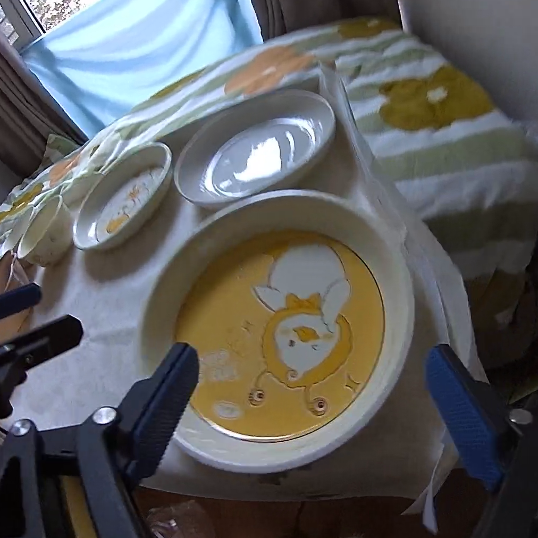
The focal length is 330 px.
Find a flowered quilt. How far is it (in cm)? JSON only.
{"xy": [464, 166], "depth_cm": 49.0}
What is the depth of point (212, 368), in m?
0.218
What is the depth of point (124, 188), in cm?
41.6
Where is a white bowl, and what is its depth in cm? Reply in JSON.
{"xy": [310, 211], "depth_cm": 24.7}
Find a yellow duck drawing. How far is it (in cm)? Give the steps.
Position in the image: (308, 336)
Endpoints: (265, 327), (351, 332)
Apparent span = √((351 − 265)² + (332 − 327)²) = 86 px
Physical span ≈ 6.0 cm
Depth = focal length × physical span ÷ apparent span = 330 × 6.0 ÷ 86 = 23.0 cm
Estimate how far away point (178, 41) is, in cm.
115.0
